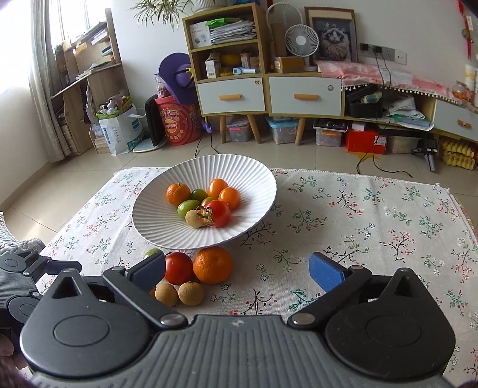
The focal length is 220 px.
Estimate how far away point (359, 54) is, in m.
0.898
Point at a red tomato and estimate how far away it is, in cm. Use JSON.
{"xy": [178, 274], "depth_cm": 22.5}
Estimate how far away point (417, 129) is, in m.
0.775
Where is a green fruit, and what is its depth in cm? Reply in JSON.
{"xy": [188, 205], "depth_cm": 30.5}
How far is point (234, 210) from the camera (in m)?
0.305
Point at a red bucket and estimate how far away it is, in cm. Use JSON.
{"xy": [181, 120], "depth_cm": 129.4}
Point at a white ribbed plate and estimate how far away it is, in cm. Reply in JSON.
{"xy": [156, 220], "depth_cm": 29.7}
